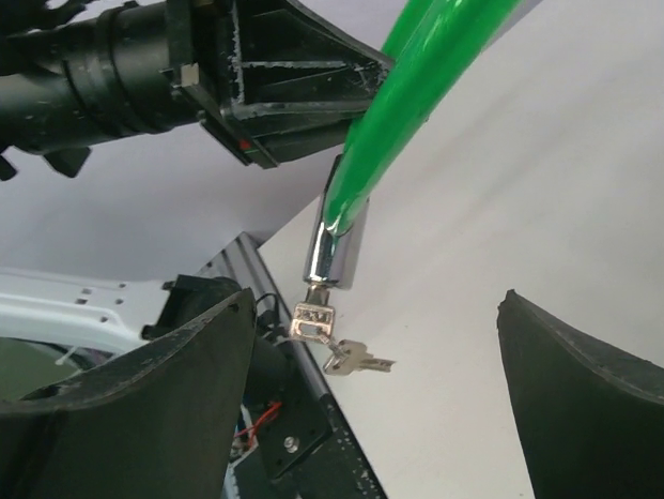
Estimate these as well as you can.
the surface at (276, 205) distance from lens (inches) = 29.4
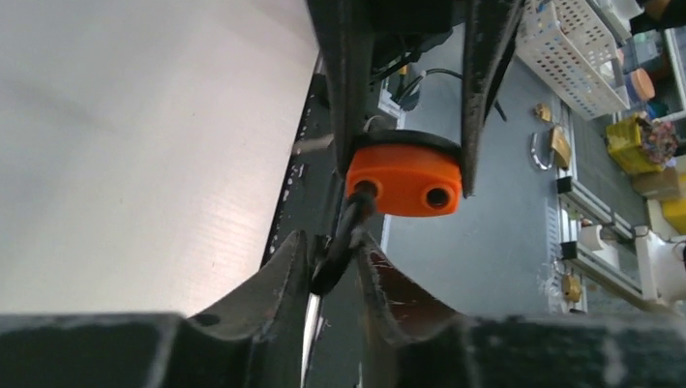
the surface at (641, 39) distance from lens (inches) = 153.0
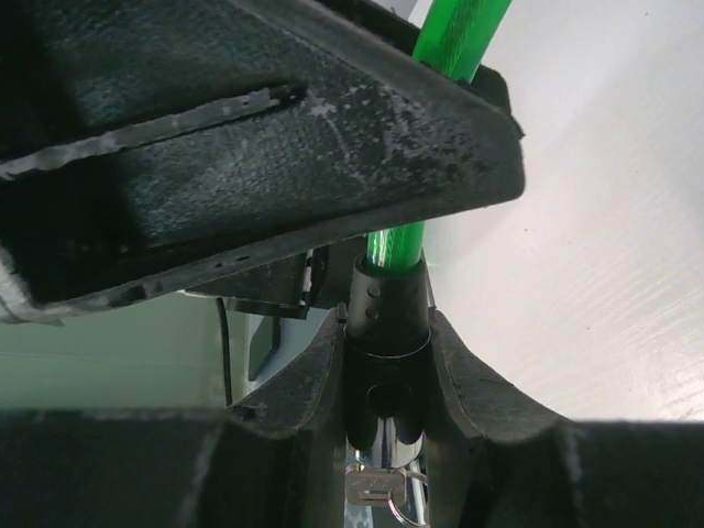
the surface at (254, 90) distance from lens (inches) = 2.7
